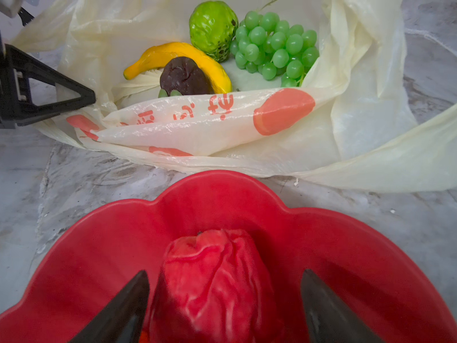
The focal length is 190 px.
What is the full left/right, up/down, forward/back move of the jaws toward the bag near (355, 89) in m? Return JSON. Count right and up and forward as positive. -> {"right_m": 0.092, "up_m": 0.075, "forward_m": 0.085}
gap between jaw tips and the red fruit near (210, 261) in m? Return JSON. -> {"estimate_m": 0.015}
